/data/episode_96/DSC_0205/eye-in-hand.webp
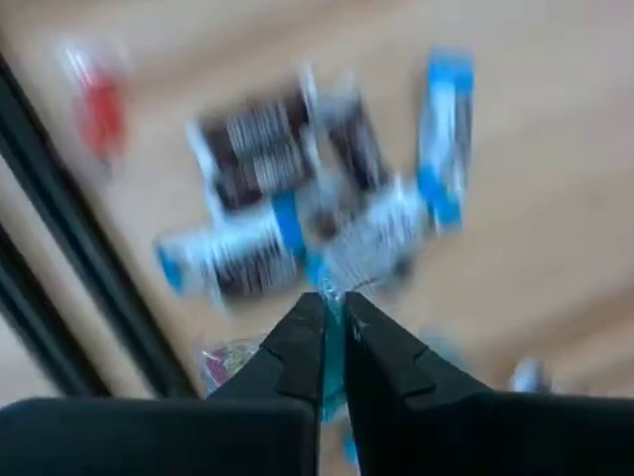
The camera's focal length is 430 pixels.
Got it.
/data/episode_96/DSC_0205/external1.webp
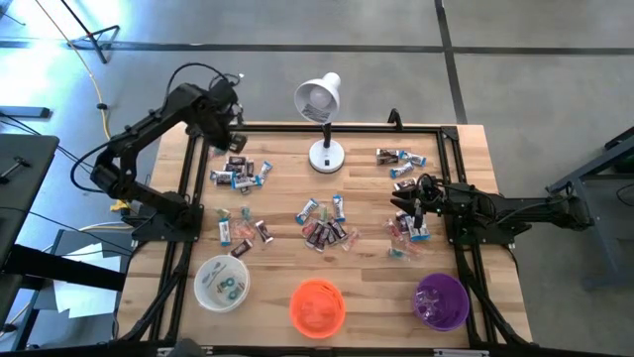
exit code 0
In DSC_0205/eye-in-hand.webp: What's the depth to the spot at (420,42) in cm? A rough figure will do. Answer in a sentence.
The spot at (420,42) sits 25 centimetres from the camera.
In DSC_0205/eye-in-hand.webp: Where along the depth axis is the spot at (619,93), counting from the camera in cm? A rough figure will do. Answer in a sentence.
The spot at (619,93) is at a depth of 27 centimetres.
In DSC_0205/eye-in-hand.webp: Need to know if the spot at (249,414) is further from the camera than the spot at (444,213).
no
